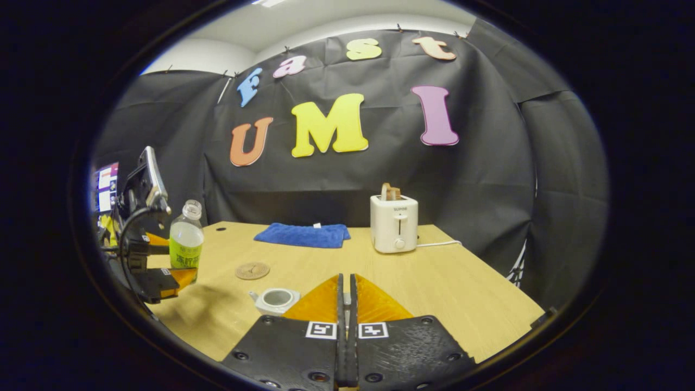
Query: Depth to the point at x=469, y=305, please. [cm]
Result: About 18.4 cm
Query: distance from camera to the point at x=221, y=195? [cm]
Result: About 88.8 cm
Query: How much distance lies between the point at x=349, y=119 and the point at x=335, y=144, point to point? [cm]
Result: About 14.1 cm
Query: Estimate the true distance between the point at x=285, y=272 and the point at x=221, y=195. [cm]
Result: About 87.8 cm
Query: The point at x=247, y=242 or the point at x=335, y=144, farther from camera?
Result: The point at x=335, y=144
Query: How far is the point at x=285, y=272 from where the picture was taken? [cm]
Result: About 36.7 cm
